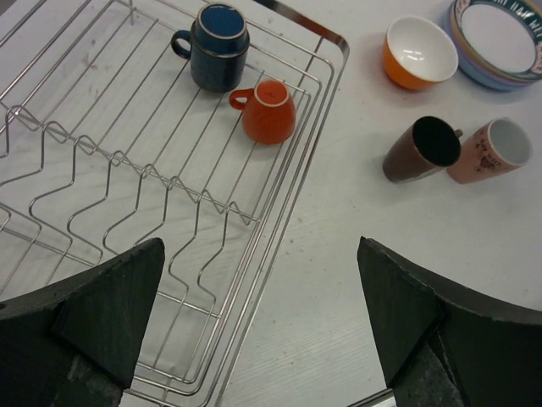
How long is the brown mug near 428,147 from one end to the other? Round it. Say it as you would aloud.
Nine centimetres.

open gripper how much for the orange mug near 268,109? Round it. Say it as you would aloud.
Six centimetres.

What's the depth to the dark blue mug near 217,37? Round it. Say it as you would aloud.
Thirty-three centimetres.

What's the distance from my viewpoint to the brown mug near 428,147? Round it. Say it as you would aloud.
Forty-three centimetres.

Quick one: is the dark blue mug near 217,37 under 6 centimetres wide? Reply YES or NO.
NO.

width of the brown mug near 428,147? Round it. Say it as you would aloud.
Six centimetres.

